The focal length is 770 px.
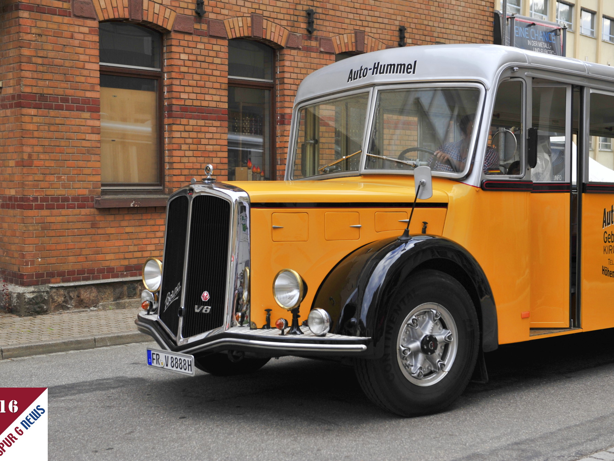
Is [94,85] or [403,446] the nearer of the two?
[403,446]

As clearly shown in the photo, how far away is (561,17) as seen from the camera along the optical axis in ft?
89.2

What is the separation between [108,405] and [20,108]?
5.23 metres

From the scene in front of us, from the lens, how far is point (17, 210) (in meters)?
9.63

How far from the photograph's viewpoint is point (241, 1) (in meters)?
11.6

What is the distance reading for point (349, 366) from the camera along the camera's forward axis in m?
6.49

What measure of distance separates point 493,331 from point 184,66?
6997mm

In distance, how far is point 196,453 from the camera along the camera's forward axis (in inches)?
172

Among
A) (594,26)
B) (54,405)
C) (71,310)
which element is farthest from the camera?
(594,26)

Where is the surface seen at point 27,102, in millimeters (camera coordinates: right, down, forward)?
(-3416, -1560, 9481)

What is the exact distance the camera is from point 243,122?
473 inches

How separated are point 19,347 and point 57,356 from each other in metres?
0.37

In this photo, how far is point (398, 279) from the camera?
4775 mm

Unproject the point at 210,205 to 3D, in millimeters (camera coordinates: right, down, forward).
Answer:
(-625, -161, 5005)

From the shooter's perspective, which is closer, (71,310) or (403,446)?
(403,446)

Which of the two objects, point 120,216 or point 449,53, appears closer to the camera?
point 449,53

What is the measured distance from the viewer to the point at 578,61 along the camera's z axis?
20.7 ft

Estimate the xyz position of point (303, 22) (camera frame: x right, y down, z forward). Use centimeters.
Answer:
(-6, -335, 1241)

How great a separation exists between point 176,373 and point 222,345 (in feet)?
6.49

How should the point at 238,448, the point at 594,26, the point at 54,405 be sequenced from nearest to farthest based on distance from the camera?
1. the point at 238,448
2. the point at 54,405
3. the point at 594,26

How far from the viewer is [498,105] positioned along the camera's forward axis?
5650 millimetres

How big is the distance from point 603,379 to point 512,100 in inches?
95.6

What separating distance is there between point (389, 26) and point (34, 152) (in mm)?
6839
